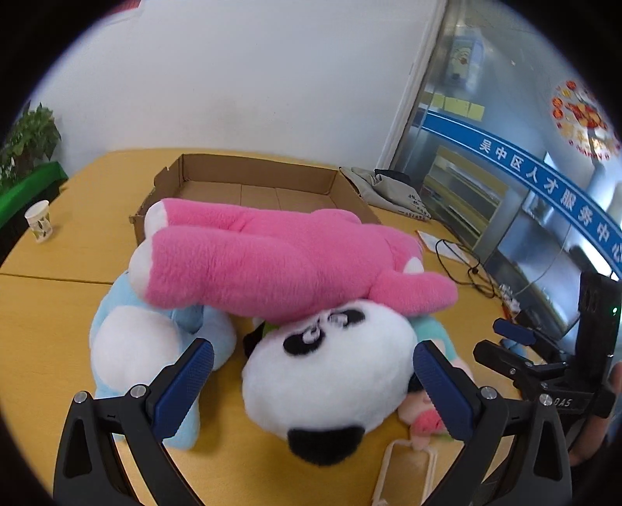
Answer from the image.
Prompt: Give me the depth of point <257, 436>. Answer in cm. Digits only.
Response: 19.4

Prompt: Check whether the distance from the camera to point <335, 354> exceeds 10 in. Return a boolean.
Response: false

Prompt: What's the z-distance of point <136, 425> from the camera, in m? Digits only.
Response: 0.045

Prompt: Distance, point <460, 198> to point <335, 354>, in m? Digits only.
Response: 0.894

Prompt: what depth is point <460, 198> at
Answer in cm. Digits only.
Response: 77.2

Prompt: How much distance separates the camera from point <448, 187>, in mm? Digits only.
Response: 827

